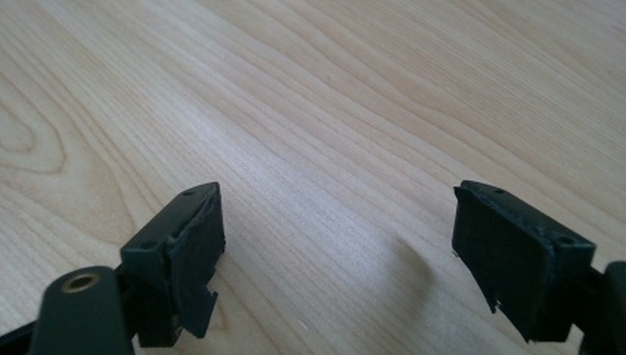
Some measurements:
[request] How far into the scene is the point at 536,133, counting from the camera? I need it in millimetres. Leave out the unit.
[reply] 153
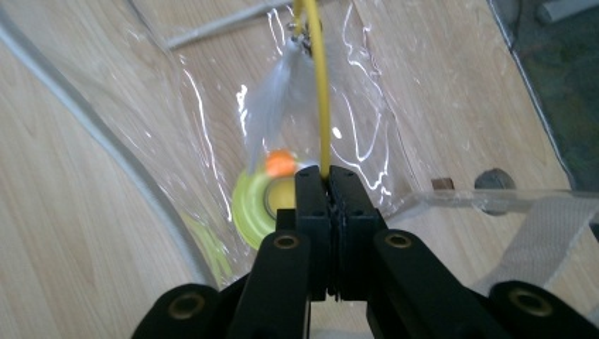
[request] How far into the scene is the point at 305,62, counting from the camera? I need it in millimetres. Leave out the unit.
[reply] 305
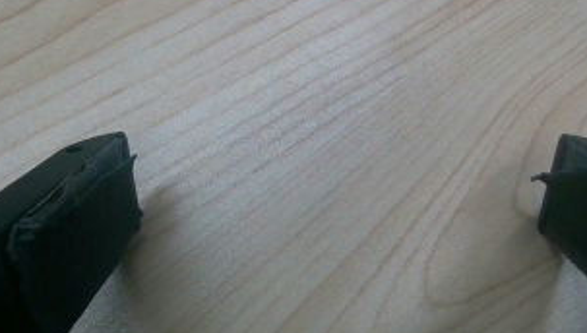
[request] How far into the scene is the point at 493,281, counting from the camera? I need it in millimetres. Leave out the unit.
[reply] 98
